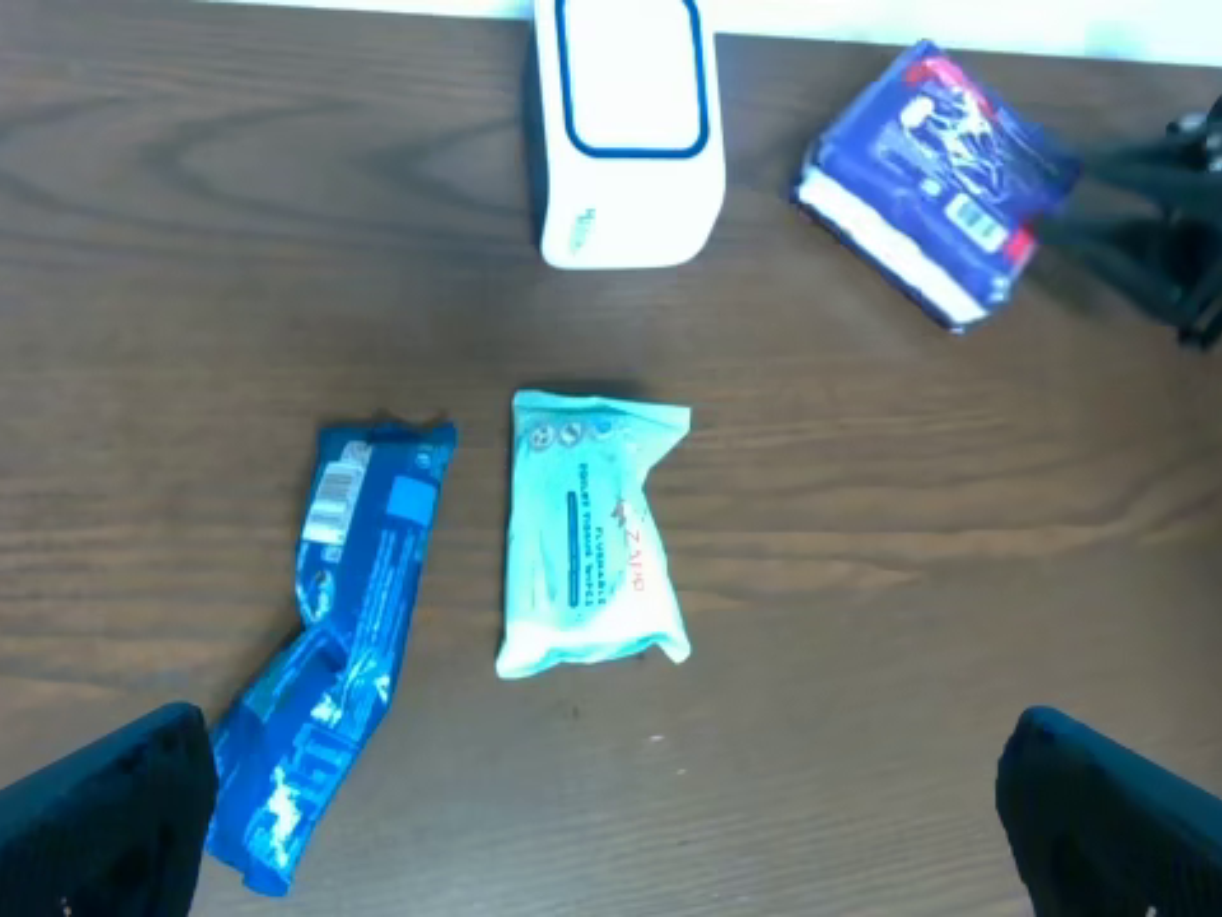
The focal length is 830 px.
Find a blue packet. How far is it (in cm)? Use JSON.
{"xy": [933, 174], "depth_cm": 44.2}
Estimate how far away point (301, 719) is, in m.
0.307
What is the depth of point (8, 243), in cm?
37.0
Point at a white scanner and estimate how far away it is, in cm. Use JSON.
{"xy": [632, 179], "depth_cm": 38.6}
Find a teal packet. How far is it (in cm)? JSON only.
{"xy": [591, 610], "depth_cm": 34.2}
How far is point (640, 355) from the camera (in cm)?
42.8
